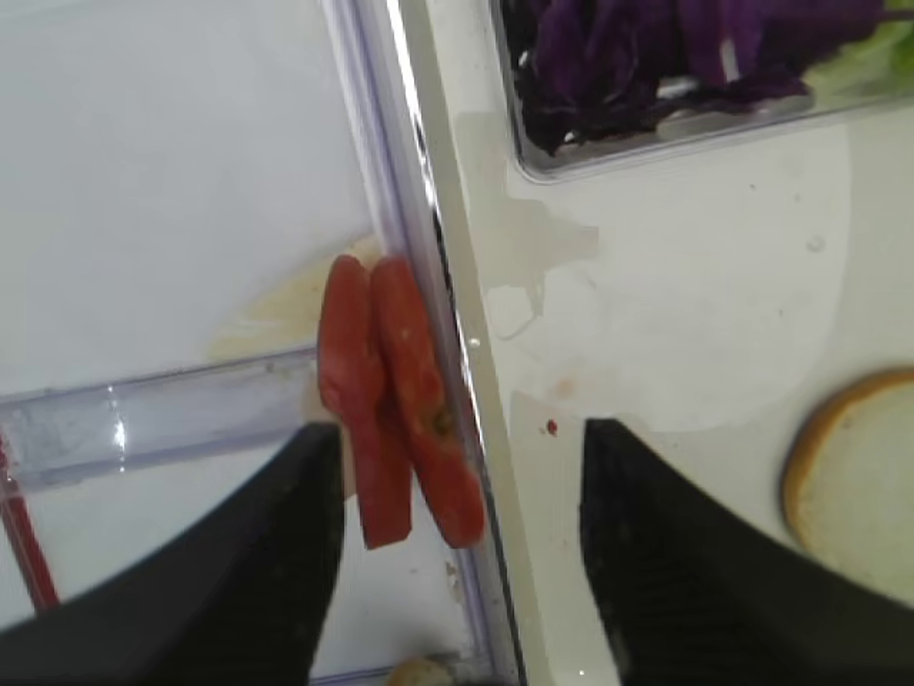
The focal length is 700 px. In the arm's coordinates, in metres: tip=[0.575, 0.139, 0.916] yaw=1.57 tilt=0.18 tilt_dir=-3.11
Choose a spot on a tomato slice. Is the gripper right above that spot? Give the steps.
Tomato slice: pixel (452, 492)
Spot straight below the gripper: (460, 315)
Error right in the picture ≈ -0.003 m
Error up in the picture ≈ -0.041 m
Picture right, in the arm's axes = (cos(yaw), sin(yaw)) = (cos(1.57), sin(1.57)) = (0.001, 1.000)
Picture up, in the arm's axes = (-sin(yaw), cos(yaw)) = (-1.000, 0.001)
Move = error right * picture right + error up * picture up = -0.003 * (0.001, 1.000) + (-0.041) * (-1.000, 0.001) = (0.041, -0.003) m
New position = tip + move = (0.575, 0.139) + (0.041, -0.003) = (0.616, 0.136) m
Length of the move = sqrt(0.041^2 + (-0.003)^2) = 0.041 m
Lined up (within 0.02 m)? 0.041 >= 0.02, so no
